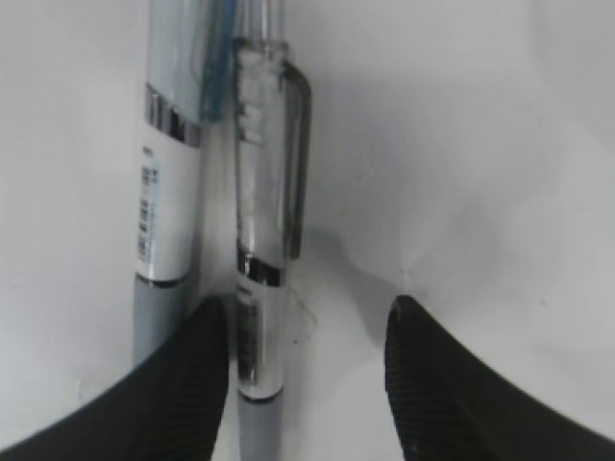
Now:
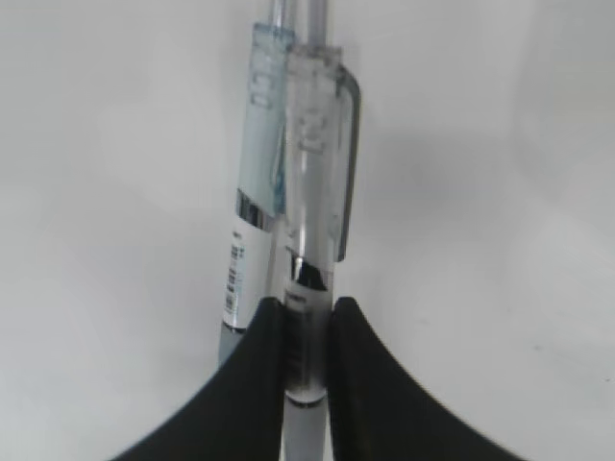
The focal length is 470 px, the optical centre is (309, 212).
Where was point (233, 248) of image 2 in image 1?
[144, 170]
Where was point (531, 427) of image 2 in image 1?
hidden
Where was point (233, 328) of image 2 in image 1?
[151, 281]
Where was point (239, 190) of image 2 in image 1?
[149, 86]
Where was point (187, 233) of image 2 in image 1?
[83, 152]
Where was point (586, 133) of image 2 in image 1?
out of view
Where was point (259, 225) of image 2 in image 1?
[181, 136]
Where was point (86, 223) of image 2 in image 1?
out of view
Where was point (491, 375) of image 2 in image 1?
[479, 338]
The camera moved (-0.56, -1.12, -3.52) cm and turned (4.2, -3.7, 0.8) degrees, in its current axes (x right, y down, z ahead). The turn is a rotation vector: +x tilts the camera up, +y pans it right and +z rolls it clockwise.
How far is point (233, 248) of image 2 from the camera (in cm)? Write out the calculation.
Match in image 1: (144, 170)
Lens distortion: small
With the camera's turn undone = (144, 170) rotated by (-4.2, 3.7, -0.8) degrees = (178, 207)
Disparity in x = 178 - 233 = -55 px
Pixels from centre = 178 - 309 = -131 px
Depth = (focal length · move right - pixels from centre · move ahead) / disparity = (470 · (-0.56) - (-131) · (-3.52)) / (-55) = (-263.2 - 461.12) / (-55) = -724.32 / (-55) = 13.2 cm
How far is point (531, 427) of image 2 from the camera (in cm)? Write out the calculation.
Match in image 1: hidden, so can't triangulate
Estimated depth ≈ 16.8 cm
